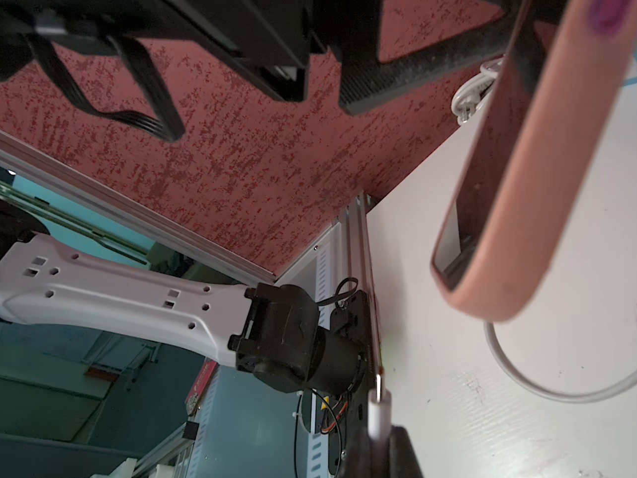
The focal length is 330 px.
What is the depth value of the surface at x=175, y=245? 701 millimetres
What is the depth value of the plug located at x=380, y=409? 90 millimetres
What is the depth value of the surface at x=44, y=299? 311 millimetres
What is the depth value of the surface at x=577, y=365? 208 millimetres
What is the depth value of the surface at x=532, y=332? 245 millimetres
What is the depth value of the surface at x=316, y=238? 698 millimetres
